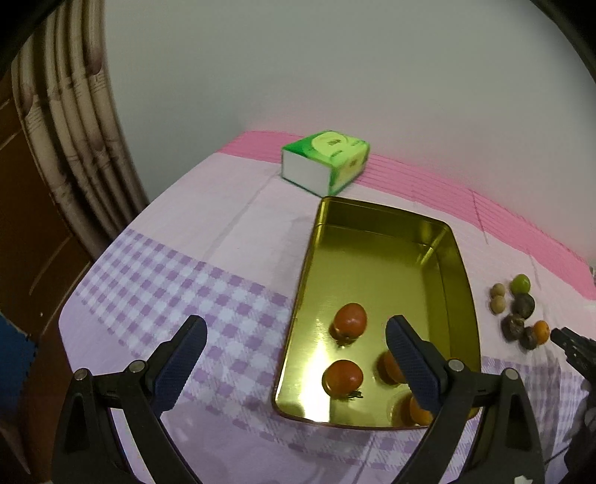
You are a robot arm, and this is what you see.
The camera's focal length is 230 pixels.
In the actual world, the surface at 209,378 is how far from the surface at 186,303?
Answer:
8.4 cm
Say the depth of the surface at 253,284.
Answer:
23.7 cm
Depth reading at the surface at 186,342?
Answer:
8.2 cm
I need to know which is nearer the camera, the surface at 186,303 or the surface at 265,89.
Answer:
the surface at 186,303
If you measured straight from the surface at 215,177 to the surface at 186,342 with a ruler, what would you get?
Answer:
35.2 cm
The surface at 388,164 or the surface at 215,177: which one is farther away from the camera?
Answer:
the surface at 388,164
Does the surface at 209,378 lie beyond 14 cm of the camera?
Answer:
yep
